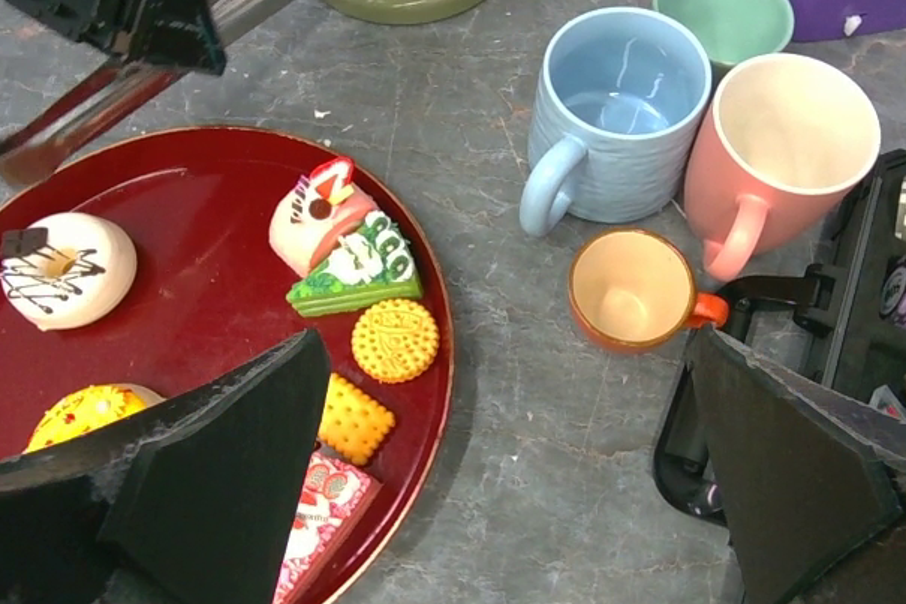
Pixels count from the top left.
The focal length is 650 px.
How much is the width of the blue mug at (626, 71)?
a) 12.9 centimetres b) 28.3 centimetres c) 8.7 centimetres d) 19.1 centimetres
-> c) 8.7 centimetres
Would a 3 centimetres slot accommodate the orange cup at (638, 300) widthwise?
a) No b) Yes
-> a) No
Of the yellow donut at (96, 405) and the blue mug at (626, 71), which is a longer way from the camera?
a) the blue mug b) the yellow donut
-> a) the blue mug
The blue mug at (626, 71) — real length?
a) 7.4 centimetres b) 20.2 centimetres c) 33.3 centimetres d) 12.3 centimetres
-> d) 12.3 centimetres
